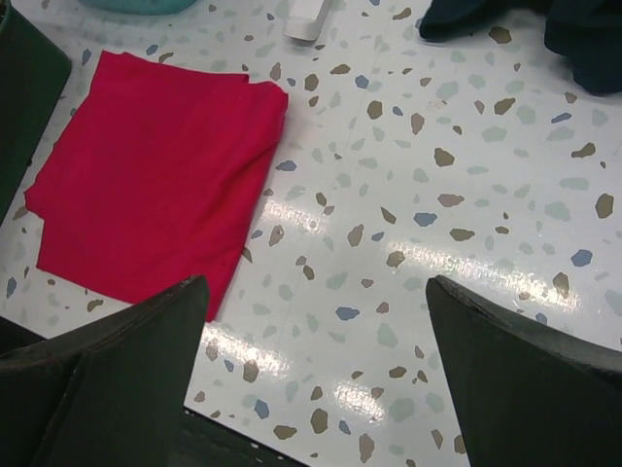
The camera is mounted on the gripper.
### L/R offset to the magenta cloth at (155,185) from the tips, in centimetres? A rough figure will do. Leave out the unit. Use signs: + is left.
16

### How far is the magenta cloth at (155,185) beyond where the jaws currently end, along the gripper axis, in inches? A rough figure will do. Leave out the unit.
8

